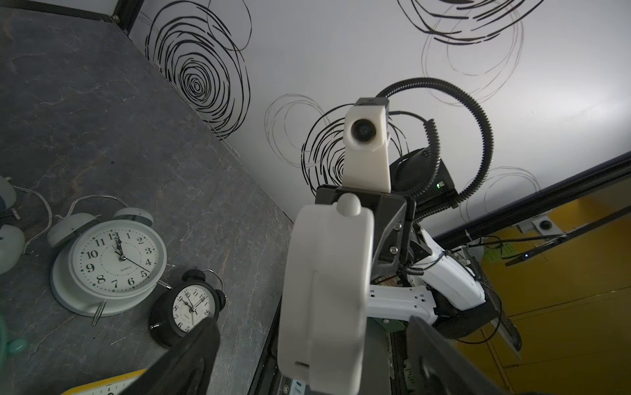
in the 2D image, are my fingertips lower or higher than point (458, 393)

Higher.

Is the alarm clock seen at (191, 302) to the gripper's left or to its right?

Left.

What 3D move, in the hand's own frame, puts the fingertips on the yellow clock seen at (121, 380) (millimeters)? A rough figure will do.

Left: 218 mm, then down: 195 mm, then forward: 73 mm.

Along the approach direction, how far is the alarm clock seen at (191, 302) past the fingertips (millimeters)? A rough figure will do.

177 mm.

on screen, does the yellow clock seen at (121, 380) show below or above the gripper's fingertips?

Below.

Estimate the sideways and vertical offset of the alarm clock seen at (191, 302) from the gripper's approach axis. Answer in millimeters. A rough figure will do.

Left: 190 mm, then down: 201 mm.

